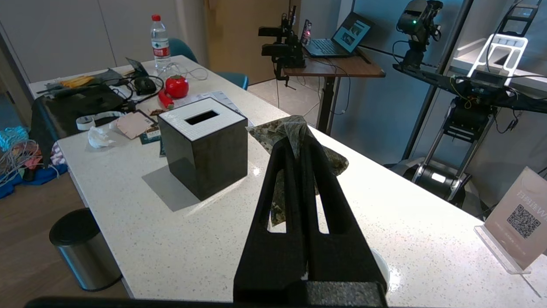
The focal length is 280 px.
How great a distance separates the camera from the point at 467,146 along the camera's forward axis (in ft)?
4.35

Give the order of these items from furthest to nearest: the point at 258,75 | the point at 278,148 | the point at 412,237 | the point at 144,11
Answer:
the point at 258,75
the point at 144,11
the point at 412,237
the point at 278,148

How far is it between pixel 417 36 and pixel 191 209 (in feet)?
3.78

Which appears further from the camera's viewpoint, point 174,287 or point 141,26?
point 141,26

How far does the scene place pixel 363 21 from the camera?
4.875 feet

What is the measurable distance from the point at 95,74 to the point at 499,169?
198.0cm

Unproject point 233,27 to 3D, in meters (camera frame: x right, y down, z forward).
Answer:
(-0.400, -1.251, 2.732)

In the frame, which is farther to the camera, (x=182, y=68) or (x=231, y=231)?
(x=182, y=68)

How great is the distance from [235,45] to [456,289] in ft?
9.28

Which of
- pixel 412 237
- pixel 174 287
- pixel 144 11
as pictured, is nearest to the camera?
pixel 174 287

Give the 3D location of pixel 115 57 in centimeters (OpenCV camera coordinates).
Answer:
(-122.6, -75.2, 214.5)

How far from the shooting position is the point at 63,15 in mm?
1823

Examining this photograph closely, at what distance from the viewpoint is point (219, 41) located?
2.71 m

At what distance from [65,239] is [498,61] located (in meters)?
1.89

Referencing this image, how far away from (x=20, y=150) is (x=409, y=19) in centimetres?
253.5

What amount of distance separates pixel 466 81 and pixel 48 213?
226.8cm

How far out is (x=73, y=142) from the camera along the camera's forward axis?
76.2cm

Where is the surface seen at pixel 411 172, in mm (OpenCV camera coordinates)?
(744, 97, 1504)

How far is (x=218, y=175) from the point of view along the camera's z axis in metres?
0.60

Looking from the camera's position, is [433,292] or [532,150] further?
[532,150]

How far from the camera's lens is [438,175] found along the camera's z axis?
4.042ft

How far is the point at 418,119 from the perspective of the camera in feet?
4.96

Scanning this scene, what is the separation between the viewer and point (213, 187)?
60.2 centimetres
